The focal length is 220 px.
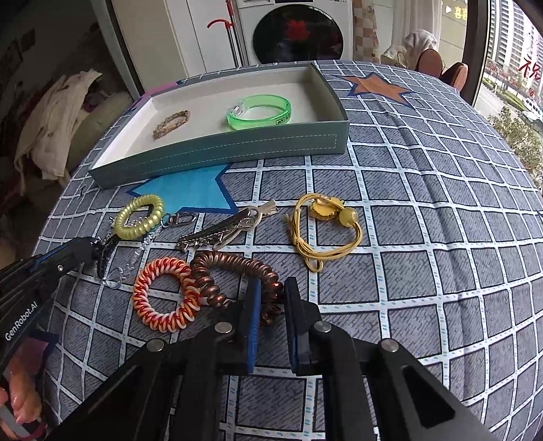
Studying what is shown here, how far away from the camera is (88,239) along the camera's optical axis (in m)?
0.147

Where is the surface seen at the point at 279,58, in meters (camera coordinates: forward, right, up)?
(0.994, 0.047, 0.901)

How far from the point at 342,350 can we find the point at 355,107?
28.0 centimetres

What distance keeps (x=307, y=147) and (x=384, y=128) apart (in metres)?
0.108

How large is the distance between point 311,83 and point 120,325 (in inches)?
14.92

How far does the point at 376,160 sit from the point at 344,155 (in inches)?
1.22

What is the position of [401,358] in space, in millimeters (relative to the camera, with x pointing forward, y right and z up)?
(55, 45, -46)

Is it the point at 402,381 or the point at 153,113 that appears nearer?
the point at 402,381

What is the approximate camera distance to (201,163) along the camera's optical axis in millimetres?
200

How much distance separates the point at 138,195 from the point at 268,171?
13.6 centimetres

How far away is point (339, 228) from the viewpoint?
14.9 cm

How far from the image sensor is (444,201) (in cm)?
14.8

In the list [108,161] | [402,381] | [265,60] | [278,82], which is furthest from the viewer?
[265,60]

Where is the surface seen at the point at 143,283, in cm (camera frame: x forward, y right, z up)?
(13.3, -9.0, -4.3)

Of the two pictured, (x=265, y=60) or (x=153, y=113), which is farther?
(x=265, y=60)

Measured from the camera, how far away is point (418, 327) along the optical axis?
0.101 m

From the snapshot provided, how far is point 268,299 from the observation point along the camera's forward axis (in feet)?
0.389

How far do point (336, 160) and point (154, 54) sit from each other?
3.540 ft

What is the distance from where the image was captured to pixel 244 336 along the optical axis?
0.073 metres

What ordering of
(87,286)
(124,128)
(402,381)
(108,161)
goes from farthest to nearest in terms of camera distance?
(124,128), (108,161), (87,286), (402,381)

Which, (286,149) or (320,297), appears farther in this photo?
(286,149)

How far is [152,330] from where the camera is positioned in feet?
0.391

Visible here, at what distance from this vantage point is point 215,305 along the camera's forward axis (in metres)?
0.118
